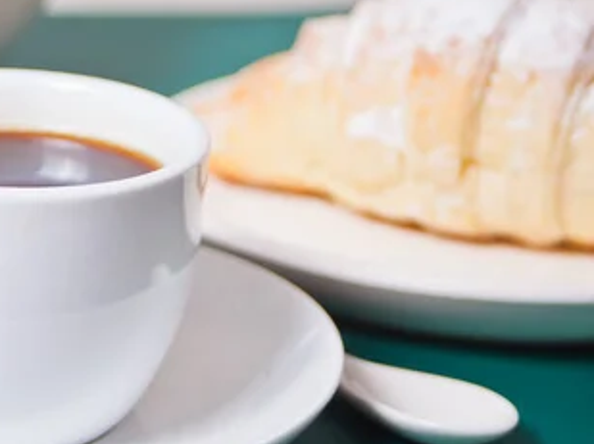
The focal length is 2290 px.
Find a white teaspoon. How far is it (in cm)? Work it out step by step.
Pixel: (427, 404)
Edges: (343, 381), (514, 427)
Size in the image = √((514 - 343)² + (427 - 381)²) = 177 px
Real size ≈ 3.9 cm
Distance from the camera = focal length × real size / size in the image = 2290 × 3.9 / 177 = 50.5 cm
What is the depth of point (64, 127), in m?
0.520
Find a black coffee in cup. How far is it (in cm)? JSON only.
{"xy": [4, 158], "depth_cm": 51.2}
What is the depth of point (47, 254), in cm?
45.6
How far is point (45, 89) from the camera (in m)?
0.520
